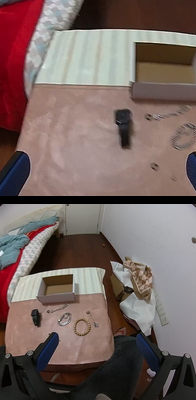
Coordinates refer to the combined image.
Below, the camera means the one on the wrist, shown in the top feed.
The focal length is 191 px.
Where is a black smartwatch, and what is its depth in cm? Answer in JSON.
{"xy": [123, 126], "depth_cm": 37.5}
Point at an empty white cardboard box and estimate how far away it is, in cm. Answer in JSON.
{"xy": [167, 76], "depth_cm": 48.1}
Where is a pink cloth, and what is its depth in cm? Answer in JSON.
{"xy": [74, 165], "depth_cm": 38.3}
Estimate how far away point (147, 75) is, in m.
0.485
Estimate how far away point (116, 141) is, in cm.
40.5
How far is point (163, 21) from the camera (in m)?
1.265
